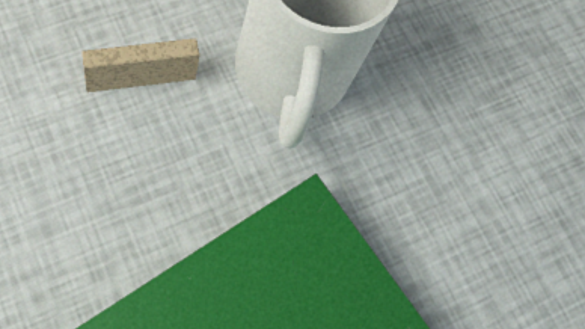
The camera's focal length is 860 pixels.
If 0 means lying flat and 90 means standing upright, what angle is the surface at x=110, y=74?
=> 90°
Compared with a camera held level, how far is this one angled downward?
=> 68°
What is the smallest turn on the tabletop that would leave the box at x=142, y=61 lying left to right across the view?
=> 12°
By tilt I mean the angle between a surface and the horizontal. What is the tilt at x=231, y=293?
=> 0°
